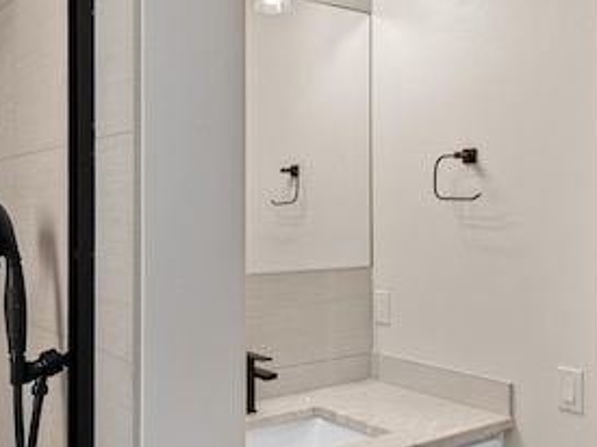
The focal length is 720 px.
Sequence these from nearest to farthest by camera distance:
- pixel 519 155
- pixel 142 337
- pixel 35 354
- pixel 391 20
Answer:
1. pixel 142 337
2. pixel 35 354
3. pixel 519 155
4. pixel 391 20

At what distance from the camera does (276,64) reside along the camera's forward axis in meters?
2.22

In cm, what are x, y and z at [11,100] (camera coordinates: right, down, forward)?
(-53, -22, 132)

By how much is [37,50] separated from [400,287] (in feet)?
4.90

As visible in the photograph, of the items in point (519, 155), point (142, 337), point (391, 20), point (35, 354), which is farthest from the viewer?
point (391, 20)

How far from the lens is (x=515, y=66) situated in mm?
2051

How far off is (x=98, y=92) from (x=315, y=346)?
4.92 feet

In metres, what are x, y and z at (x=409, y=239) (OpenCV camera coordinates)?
(0.35, 0.06, 2.36)

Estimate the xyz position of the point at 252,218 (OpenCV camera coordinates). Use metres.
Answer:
(-0.14, -0.01, 2.16)

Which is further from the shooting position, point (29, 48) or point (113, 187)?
point (29, 48)

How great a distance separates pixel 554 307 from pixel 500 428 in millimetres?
372

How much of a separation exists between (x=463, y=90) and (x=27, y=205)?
1.39 m

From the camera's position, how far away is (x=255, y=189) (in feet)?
7.09

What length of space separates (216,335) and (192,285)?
74 mm

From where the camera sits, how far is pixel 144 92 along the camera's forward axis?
34.5 inches

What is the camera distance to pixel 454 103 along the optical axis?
2214mm

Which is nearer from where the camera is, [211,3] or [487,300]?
[211,3]

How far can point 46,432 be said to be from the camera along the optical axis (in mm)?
1155

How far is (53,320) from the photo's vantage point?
1126mm

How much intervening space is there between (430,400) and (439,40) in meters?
1.10

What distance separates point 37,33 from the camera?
3.94ft

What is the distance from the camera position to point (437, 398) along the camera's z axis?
223cm

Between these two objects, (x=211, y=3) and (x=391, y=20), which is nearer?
(x=211, y=3)
